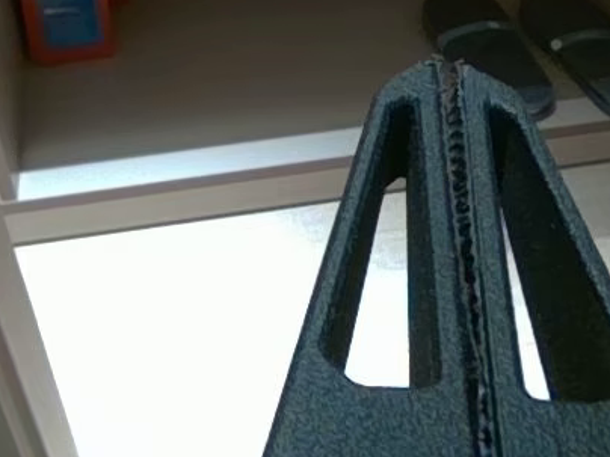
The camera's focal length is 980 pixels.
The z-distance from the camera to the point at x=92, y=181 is 115.8 cm.
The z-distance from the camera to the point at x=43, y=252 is 114.7 cm.
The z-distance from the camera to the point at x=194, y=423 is 99.1 cm.
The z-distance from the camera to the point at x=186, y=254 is 113.6 cm.
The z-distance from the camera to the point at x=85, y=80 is 129.1 cm.
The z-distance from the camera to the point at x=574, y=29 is 127.8 cm.
